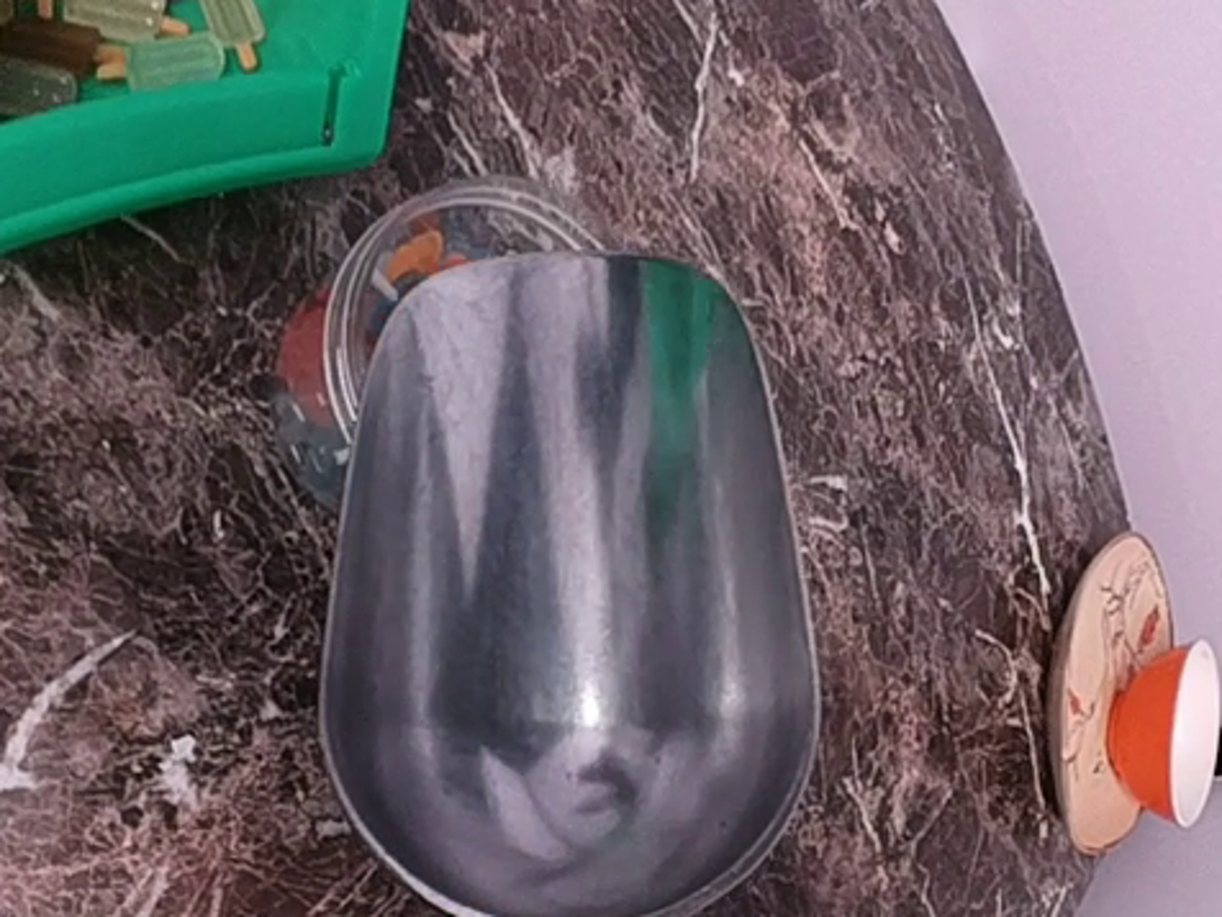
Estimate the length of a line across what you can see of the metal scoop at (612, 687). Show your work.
Real span ≈ 5.7 cm
Edges: (325, 729), (813, 659)
Apparent span = √((813 - 325)² + (729 - 659)²) = 493 px
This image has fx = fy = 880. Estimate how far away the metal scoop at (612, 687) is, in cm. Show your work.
Depth = focal length · real span / apparent span = 880 · 5.7 / 493 = 10.2 cm
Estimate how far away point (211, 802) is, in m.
0.21
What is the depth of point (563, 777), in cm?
9.2
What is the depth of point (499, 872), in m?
0.09
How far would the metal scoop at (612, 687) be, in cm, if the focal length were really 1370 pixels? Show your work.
Depth = focal length · real span / apparent span = 1370 · 5.7 / 493 = 15.8 cm
